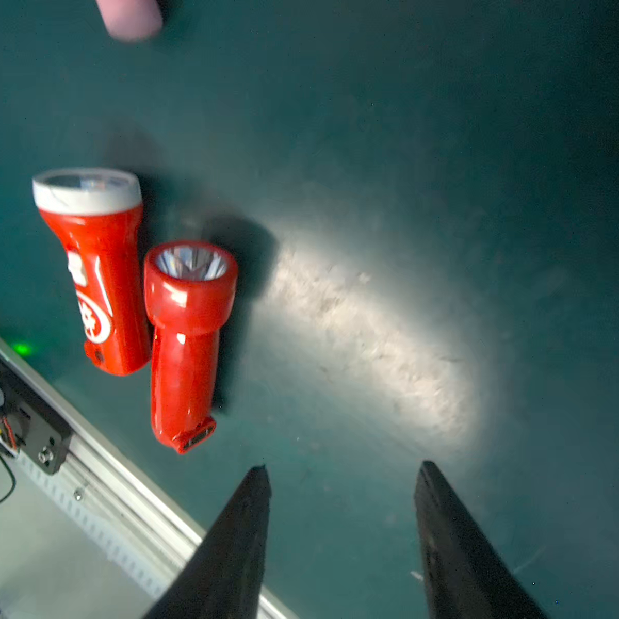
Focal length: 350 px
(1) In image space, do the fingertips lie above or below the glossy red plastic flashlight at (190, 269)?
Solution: below
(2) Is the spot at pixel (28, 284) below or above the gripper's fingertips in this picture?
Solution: above
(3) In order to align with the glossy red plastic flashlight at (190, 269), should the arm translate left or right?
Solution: left
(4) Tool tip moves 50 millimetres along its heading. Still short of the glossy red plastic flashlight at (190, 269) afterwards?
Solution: yes
